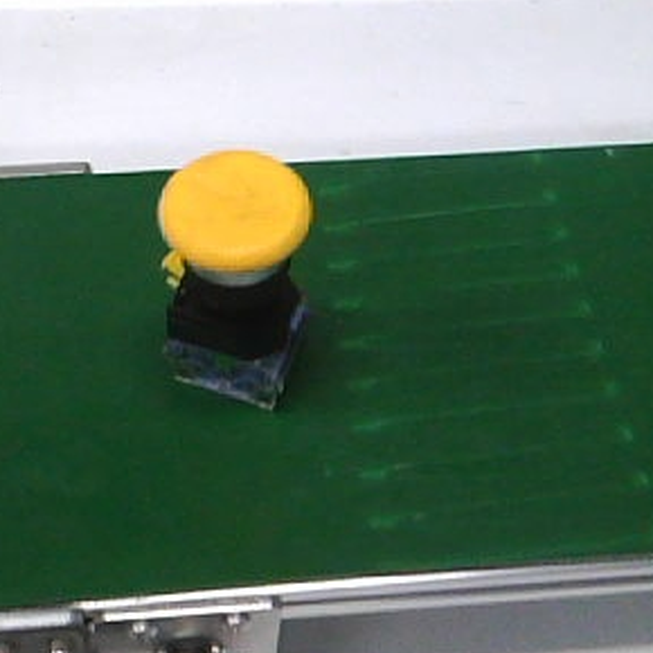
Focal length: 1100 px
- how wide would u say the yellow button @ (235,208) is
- 1.5 in
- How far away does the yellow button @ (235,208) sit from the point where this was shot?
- 10.8 in
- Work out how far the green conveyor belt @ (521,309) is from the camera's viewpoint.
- 13.5 in
